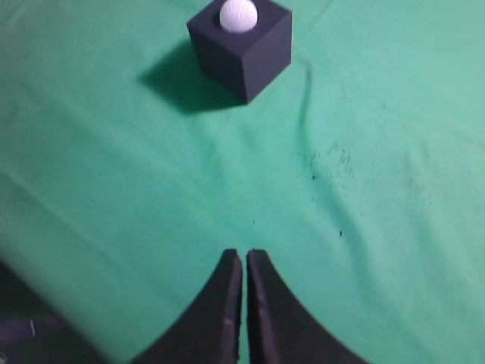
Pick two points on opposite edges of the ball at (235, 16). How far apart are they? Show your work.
Physical size ≈ 3.9 cm
Edges: (219, 16), (257, 16)
Apparent size = 257 − 219 = 38 px
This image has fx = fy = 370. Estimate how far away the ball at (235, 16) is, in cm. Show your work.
Depth = focal length × physical size ÷ apparent size = 370 × 3.9 ÷ 38 = 38.0 cm
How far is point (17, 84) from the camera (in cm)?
49.2
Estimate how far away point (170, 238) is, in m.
0.379
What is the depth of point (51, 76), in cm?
49.2
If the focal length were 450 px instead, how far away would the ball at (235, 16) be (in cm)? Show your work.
Depth = focal length × physical size ÷ apparent size = 450 × 3.9 ÷ 38 = 46.2 cm
